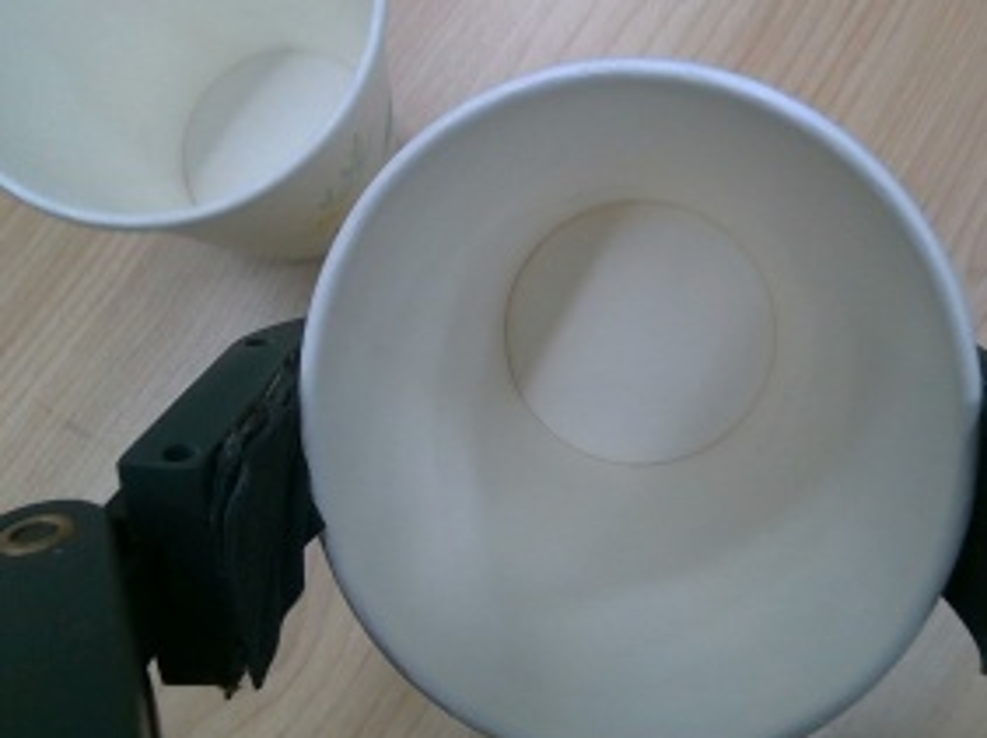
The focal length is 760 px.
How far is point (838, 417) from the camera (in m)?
0.098
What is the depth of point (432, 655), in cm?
8.2
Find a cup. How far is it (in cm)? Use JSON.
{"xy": [645, 382], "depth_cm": 14.4}
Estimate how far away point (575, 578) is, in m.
0.102
